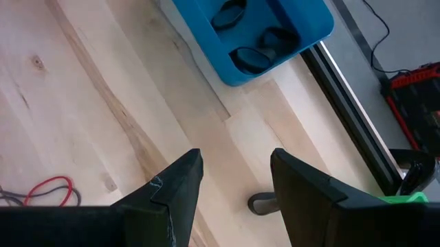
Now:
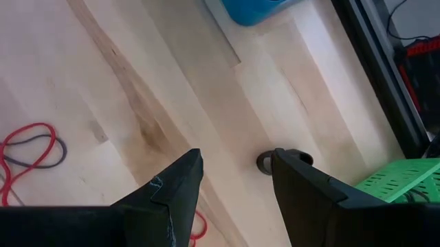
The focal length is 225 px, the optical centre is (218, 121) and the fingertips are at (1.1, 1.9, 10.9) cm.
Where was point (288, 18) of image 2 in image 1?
[269, 77]
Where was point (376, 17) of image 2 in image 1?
[342, 74]
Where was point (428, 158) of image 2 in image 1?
[402, 195]
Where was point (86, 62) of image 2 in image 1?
[100, 122]
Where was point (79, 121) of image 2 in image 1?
[92, 172]
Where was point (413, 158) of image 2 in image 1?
[390, 195]
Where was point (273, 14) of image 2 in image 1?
[257, 76]
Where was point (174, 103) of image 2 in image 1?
[174, 154]
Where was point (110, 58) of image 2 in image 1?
[121, 119]
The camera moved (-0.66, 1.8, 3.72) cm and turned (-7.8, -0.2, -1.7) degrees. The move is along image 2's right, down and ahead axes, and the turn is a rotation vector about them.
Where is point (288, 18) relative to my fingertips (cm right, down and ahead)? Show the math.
Same point in image 1: (269, 77)
Lens distortion: small
Without the rotation = (269, 77) rotated by (7.8, 0.2, 1.7) degrees = (274, 46)
Parallax in y = 46 − 18 = 28 px
Pixels from centre = 46 − 121 = -75 px
Depth = (focal length × move down − pixels from centre × move ahead) ÷ parallax = (225 × 1.8 − (-75) × 3.72) ÷ 28 = (405 − (-279)) ÷ 28 = 684 ÷ 28 = 24.4 cm
Right of the camera = (x − centre x) × depth ÷ focal length = (288 − 218) × 24.4 ÷ 225 = 7.6 cm
Down from the camera = (y − centre y) × depth ÷ focal length = (18 − 121) × 24.4 ÷ 225 = -11.2 cm
Offset = (right, down, depth) − fingertips = (7.6, -11.2, 24.4) − (1.1, 1.9, 10.9) = (6.5, -13.1, 13.5) cm
Would the fingertips close on that exact spot? no
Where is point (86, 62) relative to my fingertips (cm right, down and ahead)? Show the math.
Same point in image 1: (100, 122)
Lens distortion: small
Without the rotation = (100, 122) rotated by (7.8, 0.2, 1.7) degrees = (100, 88)
Parallax in y = 88 − 62 = 26 px
Pixels from centre = 88 − 121 = -33 px
Depth = (focal length × move down − pixels from centre × move ahead) ÷ parallax = (225 × 1.8 − (-33) × 3.72) ÷ 26 = (405 − (-122.76)) ÷ 26 = 527.76 ÷ 26 = 20.3 cm
Right of the camera ≈ -12.1 cm
Down from the camera ≈ -5.4 cm
Offset = (right, down, depth) − fingertips = (-12.1, -5.4, 20.3) − (1.1, 1.9, 10.9) = (-13.2, -7.3, 9.4) cm
Would the fingertips close on that exact spot? no
